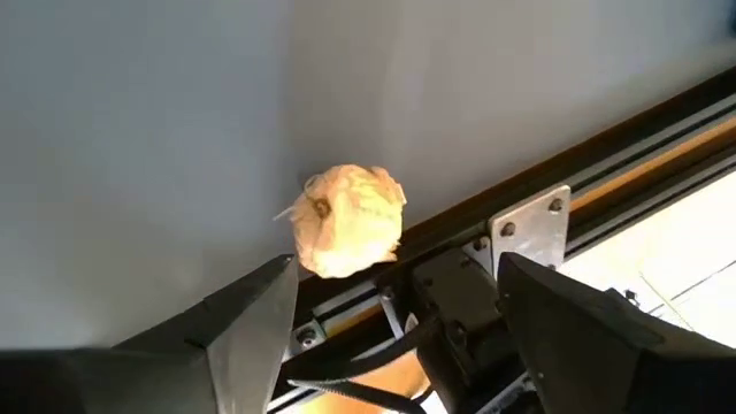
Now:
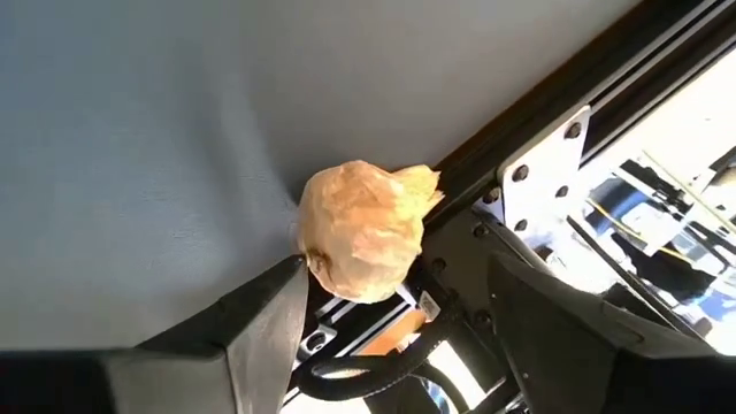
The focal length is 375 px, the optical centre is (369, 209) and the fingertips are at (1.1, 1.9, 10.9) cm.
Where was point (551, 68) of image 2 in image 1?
[532, 163]
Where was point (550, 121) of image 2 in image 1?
[534, 192]
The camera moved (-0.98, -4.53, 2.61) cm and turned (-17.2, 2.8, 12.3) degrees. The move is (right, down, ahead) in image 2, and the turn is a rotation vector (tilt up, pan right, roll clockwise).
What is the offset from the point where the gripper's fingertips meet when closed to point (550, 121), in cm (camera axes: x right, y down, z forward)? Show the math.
Same point in image 1: (534, 192)
Lens distortion: small
Without the rotation = (534, 192) rotated by (17.2, -2.8, -12.3) degrees = (504, 40)
Disparity in y = 40 − 121 = -81 px
Pixels from centre = 40 − 209 = -169 px
Depth = (focal length × move down − pixels from centre × move ahead) / disparity = (375 × (-4.53) − (-169) × 2.61) / (-81) = (-1698.75 − (-441.09)) / (-81) = -1257.66 / (-81) = 15.5 cm
Right of the camera = (x − centre x) × depth / focal length = (550 − 369) × 15.5 / 375 = 7.5 cm
Down from the camera = (y − centre y) × depth / focal length = (121 − 209) × 15.5 / 375 = -3.6 cm
Offset = (right, down, depth) − fingertips = (7.5, -3.6, 15.5) − (1.1, 1.9, 10.9) = (6.4, -5.5, 4.6) cm
Would closing now pinch that exact spot? no
